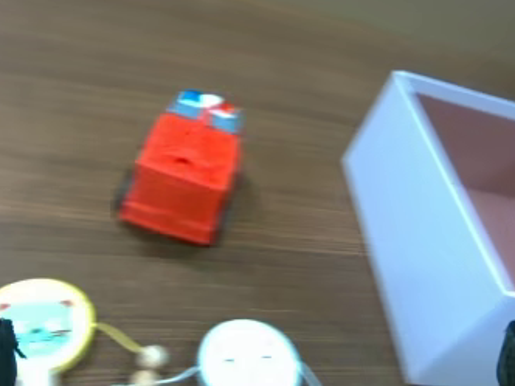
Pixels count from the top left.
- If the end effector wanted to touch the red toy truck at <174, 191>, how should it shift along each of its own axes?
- left: 4.3 centimeters, down: 5.2 centimeters, forward: 15.4 centimeters
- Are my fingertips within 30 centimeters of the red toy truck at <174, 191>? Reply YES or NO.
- YES
